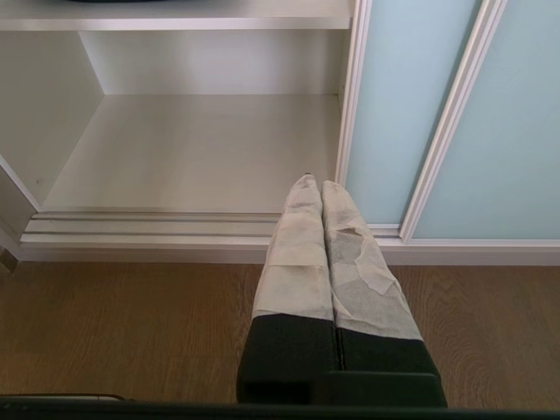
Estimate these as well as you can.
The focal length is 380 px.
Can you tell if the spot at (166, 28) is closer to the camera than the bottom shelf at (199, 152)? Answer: yep
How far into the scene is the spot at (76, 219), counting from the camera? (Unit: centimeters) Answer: 95.3 cm
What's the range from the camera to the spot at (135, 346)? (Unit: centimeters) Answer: 82.8 cm
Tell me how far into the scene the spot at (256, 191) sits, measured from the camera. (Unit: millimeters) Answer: 1011 mm
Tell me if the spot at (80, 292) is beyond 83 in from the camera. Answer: nope
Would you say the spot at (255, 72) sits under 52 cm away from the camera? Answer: nope
